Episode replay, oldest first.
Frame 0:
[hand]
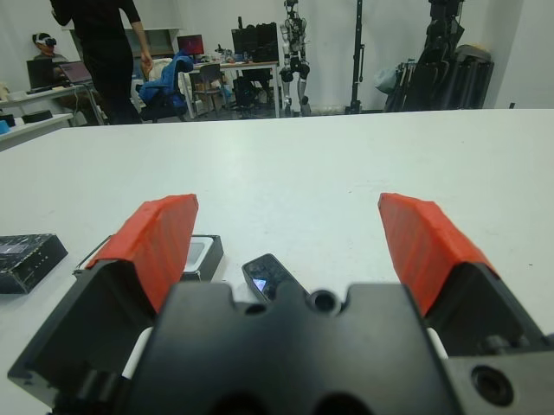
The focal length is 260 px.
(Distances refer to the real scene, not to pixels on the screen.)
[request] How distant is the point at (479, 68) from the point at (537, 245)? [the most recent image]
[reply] 294.5cm.
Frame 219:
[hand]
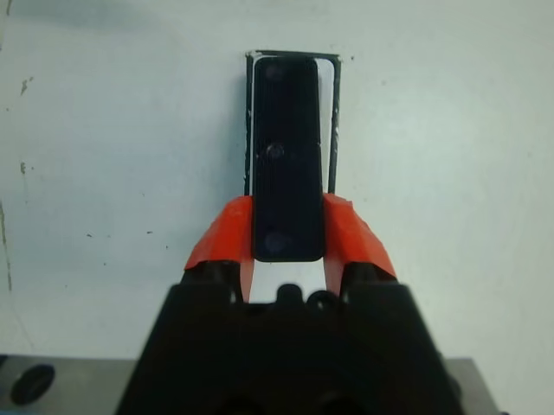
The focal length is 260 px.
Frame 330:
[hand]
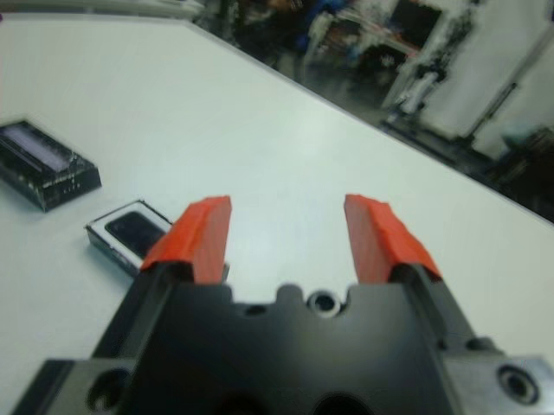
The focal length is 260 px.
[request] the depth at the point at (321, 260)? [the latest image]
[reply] 26.4cm.
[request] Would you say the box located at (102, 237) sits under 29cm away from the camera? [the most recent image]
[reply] Yes.
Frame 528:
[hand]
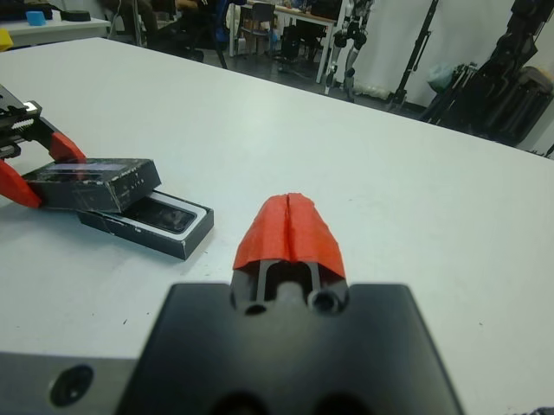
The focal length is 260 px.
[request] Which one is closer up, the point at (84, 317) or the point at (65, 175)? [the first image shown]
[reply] The point at (84, 317).
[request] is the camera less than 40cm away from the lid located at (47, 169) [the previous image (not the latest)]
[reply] Yes.
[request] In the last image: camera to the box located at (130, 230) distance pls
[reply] 21.0cm.
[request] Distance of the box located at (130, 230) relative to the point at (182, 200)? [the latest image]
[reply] 4.9cm.
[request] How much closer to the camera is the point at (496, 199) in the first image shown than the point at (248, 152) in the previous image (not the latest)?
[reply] 8.7cm.
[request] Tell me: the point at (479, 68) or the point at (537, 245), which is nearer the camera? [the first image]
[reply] The point at (537, 245).
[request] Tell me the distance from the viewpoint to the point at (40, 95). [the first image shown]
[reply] 199.6cm.
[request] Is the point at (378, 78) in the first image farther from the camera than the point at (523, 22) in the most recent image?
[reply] Yes.
